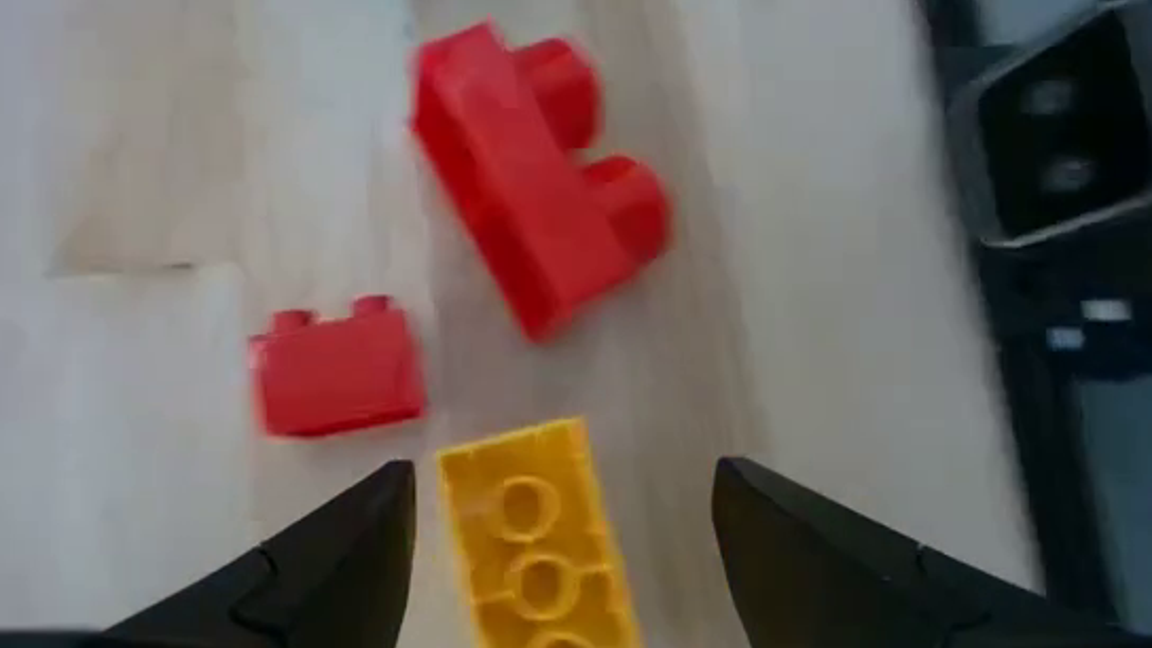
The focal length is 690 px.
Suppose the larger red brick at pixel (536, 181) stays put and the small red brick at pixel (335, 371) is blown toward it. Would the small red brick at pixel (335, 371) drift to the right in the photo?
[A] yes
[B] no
[A]
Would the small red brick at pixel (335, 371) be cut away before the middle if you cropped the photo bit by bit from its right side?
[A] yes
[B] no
[B]
